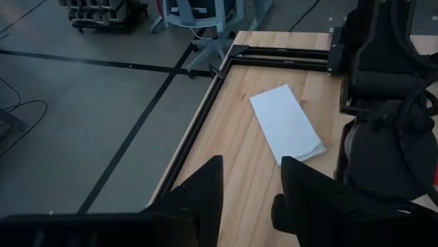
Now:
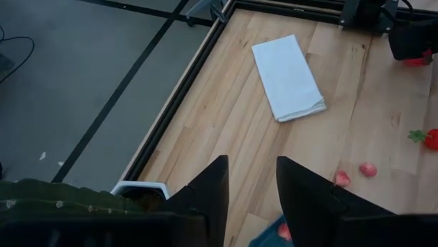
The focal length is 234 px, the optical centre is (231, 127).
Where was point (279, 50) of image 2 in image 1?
[276, 99]
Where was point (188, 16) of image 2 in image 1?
[189, 70]
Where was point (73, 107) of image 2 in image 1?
[81, 163]
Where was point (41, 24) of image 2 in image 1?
[54, 87]
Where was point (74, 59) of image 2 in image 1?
[83, 117]
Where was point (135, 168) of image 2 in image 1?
hidden
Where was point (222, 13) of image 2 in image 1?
[220, 70]
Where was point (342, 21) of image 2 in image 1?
[329, 69]
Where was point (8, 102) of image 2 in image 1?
[19, 162]
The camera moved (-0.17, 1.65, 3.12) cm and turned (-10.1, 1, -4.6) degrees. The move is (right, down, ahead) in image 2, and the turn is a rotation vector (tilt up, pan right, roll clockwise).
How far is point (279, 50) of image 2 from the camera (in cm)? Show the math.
Same point in image 1: (276, 99)
Lens distortion: small
Without the rotation = (276, 99) rotated by (10.1, -1, 4.6) degrees = (277, 60)
Disparity in y = 60 − 50 = 10 px
Pixels from centre = 60 − 127 = -67 px
Depth = (focal length × move down − pixels from centre × move ahead) / disparity = (234 × 1.65 − (-67) × 3.12) / 10 = (386.1 − (-209.04)) / 10 = 595.14 / 10 = 59.5 cm
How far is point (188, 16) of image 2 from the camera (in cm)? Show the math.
Same point in image 1: (189, 70)
Lens distortion: small
Without the rotation = (189, 70) rotated by (10.1, -1, 4.6) degrees = (189, 20)
Disparity in y = 20 − 16 = 4 px, too small to triangulate
Depth by eye ≈ 197.2 cm
